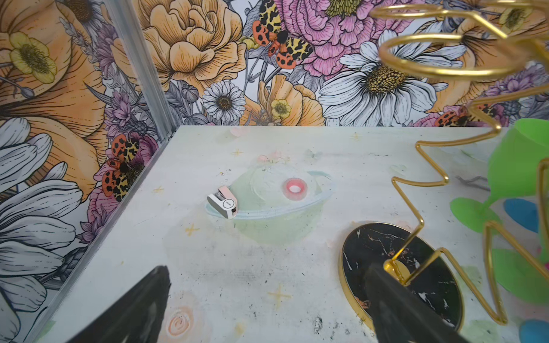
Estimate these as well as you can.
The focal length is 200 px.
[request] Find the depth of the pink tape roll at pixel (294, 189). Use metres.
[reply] 0.433 m or so.
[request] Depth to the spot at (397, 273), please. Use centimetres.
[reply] About 29.8 cm from the camera.
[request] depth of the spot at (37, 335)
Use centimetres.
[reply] 26.6 cm.
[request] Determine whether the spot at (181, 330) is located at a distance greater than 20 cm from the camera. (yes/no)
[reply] Yes
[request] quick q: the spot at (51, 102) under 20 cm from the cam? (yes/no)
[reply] No
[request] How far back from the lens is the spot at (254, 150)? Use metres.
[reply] 0.529 m, roughly.
